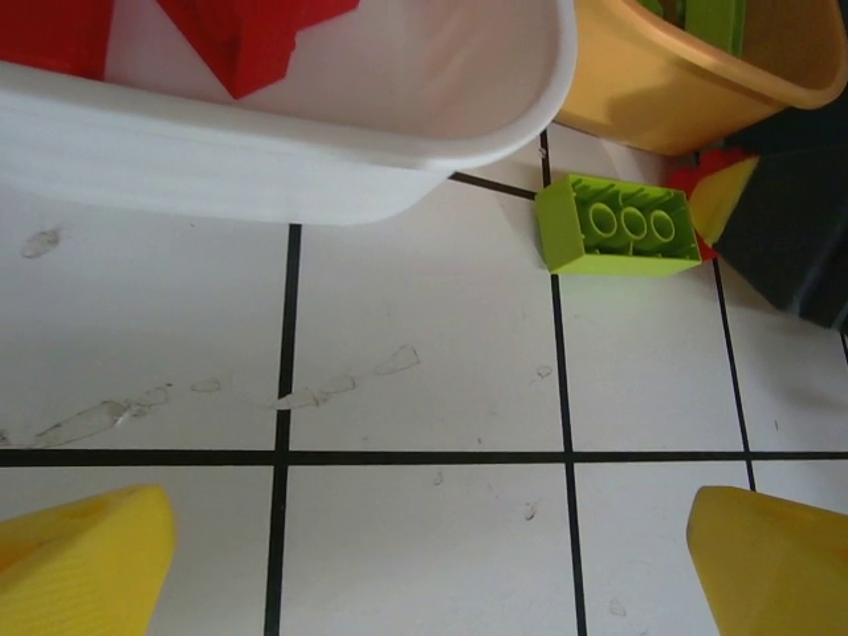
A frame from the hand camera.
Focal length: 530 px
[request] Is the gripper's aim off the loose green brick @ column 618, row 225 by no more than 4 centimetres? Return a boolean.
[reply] false
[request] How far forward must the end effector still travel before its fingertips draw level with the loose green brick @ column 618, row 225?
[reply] Around 4.8 inches to go.
